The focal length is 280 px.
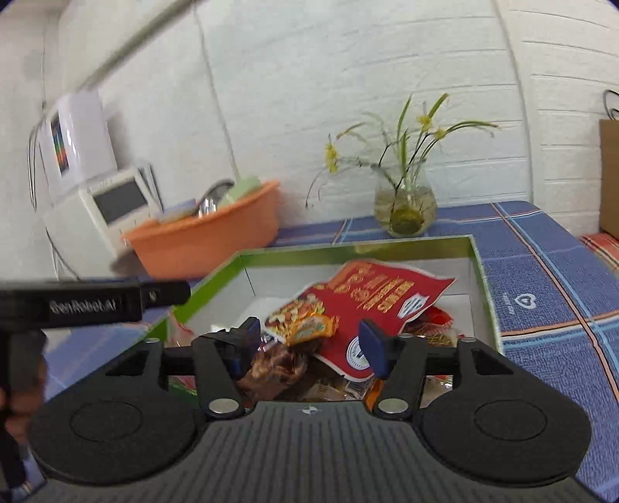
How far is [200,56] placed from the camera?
1.797 ft

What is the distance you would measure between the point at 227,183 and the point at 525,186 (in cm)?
59.9

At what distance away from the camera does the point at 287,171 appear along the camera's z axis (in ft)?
2.044

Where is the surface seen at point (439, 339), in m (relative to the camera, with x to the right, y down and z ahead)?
(0.089, 0.061, 0.180)

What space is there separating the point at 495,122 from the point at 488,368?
56.0cm

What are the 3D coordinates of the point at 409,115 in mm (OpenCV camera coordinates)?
(188, -263, 492)

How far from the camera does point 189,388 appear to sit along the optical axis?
14.6 centimetres

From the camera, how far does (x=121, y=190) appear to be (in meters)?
0.654

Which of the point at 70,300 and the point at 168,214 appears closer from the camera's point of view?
the point at 70,300

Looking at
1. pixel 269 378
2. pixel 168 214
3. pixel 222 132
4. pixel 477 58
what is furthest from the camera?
pixel 222 132

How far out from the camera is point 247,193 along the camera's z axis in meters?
0.472

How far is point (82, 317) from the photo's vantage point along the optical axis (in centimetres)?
10.1

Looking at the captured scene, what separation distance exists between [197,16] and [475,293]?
805 mm

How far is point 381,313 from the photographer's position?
202mm

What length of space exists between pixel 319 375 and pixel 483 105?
55.2 cm

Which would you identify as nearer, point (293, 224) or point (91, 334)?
point (91, 334)

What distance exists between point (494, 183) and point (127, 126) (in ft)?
3.252

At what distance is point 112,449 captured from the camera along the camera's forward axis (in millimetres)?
33

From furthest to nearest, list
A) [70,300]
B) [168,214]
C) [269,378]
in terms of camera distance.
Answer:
[168,214], [269,378], [70,300]

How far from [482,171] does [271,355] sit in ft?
1.753

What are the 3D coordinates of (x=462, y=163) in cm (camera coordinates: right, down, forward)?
(30.0, -17.4, 49.9)

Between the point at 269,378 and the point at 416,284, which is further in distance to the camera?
the point at 416,284

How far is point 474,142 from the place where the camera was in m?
0.473
